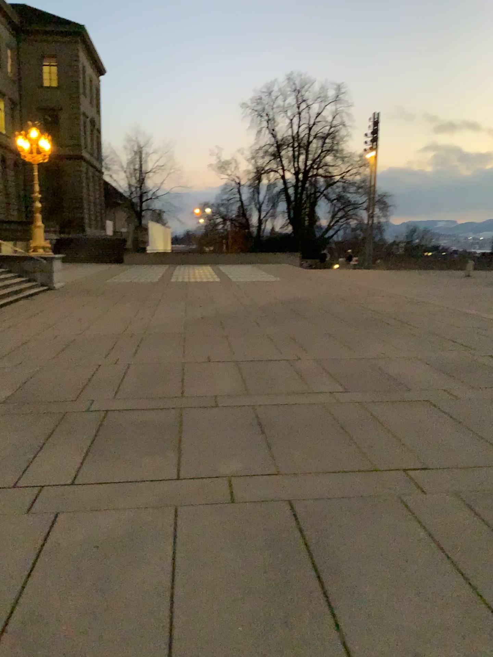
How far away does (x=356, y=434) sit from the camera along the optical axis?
4828 millimetres

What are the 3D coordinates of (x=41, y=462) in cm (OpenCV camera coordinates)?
(-158, 109, 421)

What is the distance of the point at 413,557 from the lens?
2949mm

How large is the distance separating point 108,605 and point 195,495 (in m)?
1.18

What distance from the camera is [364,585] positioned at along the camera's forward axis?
107 inches

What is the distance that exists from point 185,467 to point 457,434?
2406 mm

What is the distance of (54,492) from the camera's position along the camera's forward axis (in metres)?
3.70

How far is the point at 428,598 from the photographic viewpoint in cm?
261

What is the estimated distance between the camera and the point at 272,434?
486 centimetres

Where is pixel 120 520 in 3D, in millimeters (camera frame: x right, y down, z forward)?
(-761, 1219, 3332)

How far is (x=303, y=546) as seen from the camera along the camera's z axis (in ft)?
10.0

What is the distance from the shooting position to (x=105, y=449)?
14.7 feet

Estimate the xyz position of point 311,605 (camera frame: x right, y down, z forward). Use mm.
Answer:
(304, 1326, 2545)

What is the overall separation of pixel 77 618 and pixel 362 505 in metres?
1.84

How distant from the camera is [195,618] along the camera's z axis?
8.01 ft
